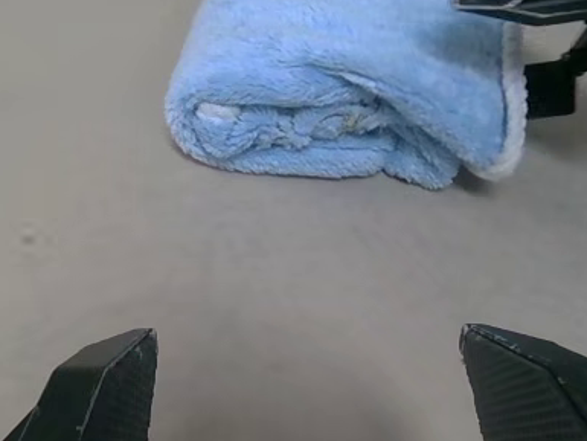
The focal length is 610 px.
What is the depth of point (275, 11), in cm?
24.9
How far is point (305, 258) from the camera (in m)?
0.225
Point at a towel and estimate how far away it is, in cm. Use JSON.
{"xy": [333, 63], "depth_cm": 22.4}
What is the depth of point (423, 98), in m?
0.227
